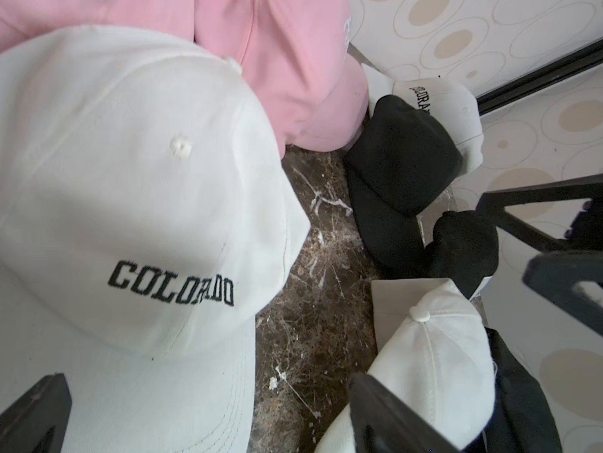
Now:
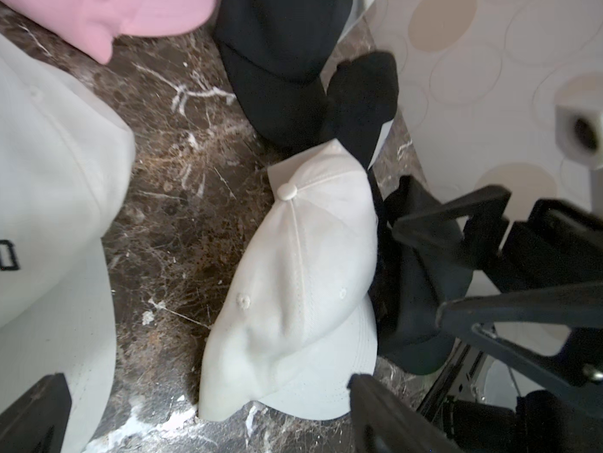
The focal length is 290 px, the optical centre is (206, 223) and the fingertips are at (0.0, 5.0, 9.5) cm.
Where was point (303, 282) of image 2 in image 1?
[437, 404]
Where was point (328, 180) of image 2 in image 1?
[455, 316]
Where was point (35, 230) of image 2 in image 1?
[246, 279]
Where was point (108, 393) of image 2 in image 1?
[247, 442]
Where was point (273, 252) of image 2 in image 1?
[407, 365]
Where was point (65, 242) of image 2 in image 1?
[258, 295]
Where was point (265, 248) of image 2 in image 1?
[399, 359]
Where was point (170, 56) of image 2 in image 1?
[314, 166]
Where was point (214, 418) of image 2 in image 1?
out of view
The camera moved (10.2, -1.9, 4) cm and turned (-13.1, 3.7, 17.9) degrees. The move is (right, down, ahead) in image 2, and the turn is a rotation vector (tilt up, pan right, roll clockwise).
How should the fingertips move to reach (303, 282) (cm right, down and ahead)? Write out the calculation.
Match in image 1: (437, 404)
Lens distortion: small
Corrected for the turn = (437, 404) rotated by (13.1, -3.7, -17.9) degrees = (421, 253)
Disparity in x = 421 - 303 = 118 px
Pixels from centre = 421 - 206 = 215 px
Depth = (focal length · move right - pixels from centre · move ahead) / disparity = (290 · 10.2 - 215 · 4) / 118 = (2958 - 860) / 118 = 2098 / 118 = 17.8 cm
Right of the camera ≈ 5.9 cm
Down from the camera ≈ 3.4 cm
From the fingertips = (right, down, depth) - fingertips = (5.9, 3.4, 17.8) - (0.0, 5.0, 9.5) = (5.9, -1.6, 8.3) cm
Between the fingers? no
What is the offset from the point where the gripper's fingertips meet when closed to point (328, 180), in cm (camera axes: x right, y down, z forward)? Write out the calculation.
Match in image 1: (455, 316)
Lens distortion: small
Corrected for the turn = (455, 316) rotated by (13.1, -3.7, -17.9) degrees = (426, 173)
Disparity in x = 426 - 328 = 98 px
Pixels from centre = 426 - 206 = 220 px
Depth = (focal length · move right - pixels from centre · move ahead) / disparity = (290 · 10.2 - 220 · 4) / 98 = (2958 - 880) / 98 = 2078 / 98 = 21.2 cm
Right of the camera ≈ 8.9 cm
Down from the camera ≈ -2.9 cm
From the fingertips = (right, down, depth) - fingertips = (8.9, -2.9, 21.2) - (0.0, 5.0, 9.5) = (8.9, -7.9, 11.7) cm
Between the fingers? no
